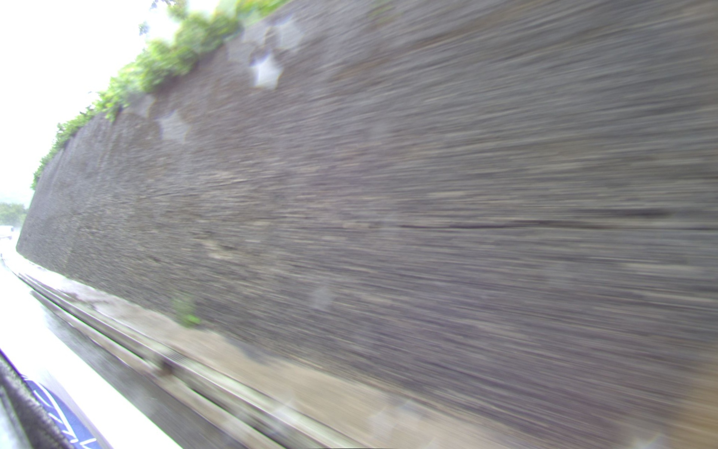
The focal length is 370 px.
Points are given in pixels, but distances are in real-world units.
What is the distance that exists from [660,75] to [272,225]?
369cm

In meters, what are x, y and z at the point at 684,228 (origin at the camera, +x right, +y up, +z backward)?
(1.80, -0.03, -2.03)

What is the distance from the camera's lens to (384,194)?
347 cm

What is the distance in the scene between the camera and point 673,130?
2168mm

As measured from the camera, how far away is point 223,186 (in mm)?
5598

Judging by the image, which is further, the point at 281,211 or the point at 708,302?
the point at 281,211

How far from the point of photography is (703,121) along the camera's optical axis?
6.82 feet

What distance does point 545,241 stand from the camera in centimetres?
245

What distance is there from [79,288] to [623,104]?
34.8 feet

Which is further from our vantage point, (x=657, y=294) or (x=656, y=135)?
(x=656, y=135)

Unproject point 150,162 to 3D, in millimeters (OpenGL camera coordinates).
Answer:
(-4456, 1283, -8195)

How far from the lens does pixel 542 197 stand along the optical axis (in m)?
2.53

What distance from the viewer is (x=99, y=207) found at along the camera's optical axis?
10251 millimetres

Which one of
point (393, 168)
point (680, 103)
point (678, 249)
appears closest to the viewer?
point (678, 249)

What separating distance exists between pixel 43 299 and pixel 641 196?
34.7 feet

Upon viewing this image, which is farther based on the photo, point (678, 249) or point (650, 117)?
point (650, 117)

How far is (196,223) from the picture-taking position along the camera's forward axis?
589 centimetres

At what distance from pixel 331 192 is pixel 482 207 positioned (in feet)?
5.37

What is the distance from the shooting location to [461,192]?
2.99 m

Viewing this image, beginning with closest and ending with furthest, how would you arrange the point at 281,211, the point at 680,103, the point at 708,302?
the point at 708,302, the point at 680,103, the point at 281,211

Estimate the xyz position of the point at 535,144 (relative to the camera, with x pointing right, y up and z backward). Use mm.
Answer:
(1314, 553, -2696)

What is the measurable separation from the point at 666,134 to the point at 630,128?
18 cm

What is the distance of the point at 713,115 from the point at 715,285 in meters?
0.92
